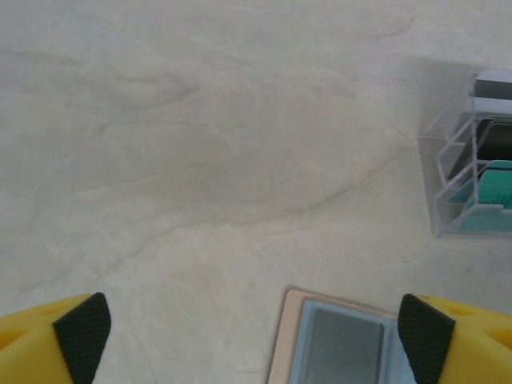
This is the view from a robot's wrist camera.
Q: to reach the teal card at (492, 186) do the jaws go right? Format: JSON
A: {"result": true}
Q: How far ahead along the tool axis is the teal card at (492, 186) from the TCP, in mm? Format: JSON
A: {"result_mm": 151}
